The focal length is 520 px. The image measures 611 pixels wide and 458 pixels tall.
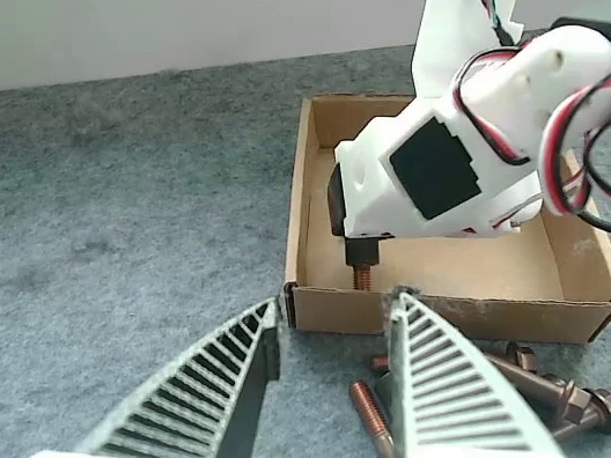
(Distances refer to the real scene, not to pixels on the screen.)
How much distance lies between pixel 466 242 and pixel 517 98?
0.526ft

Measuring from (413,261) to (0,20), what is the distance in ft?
1.216

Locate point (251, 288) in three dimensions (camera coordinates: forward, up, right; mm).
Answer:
(289, -33, -30)

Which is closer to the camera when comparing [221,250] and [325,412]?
[325,412]

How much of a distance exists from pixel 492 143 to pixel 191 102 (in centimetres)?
30.8

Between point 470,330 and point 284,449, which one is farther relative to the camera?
point 470,330

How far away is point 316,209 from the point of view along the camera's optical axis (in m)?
0.328

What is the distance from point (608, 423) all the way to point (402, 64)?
326 millimetres

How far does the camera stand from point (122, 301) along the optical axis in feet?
0.934

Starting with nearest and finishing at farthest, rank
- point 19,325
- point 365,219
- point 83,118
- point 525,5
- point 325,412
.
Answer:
1. point 365,219
2. point 325,412
3. point 19,325
4. point 83,118
5. point 525,5

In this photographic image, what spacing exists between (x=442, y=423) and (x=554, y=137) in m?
0.089

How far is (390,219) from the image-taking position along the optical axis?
0.662 feet

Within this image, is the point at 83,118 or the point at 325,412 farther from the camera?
the point at 83,118

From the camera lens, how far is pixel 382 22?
0.461 m

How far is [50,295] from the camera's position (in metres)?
0.290

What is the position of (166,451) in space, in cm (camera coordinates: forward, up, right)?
(8.2, -3.5, -2.2)

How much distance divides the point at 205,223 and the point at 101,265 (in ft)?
0.216

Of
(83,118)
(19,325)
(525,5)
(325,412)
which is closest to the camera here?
(325,412)

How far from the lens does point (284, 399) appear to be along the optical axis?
24.3 cm

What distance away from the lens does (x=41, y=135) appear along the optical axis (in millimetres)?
398

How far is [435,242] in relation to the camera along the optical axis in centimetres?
30.7

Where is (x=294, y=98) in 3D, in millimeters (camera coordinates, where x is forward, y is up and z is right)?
(423, 105, -9)

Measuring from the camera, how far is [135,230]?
0.323 meters
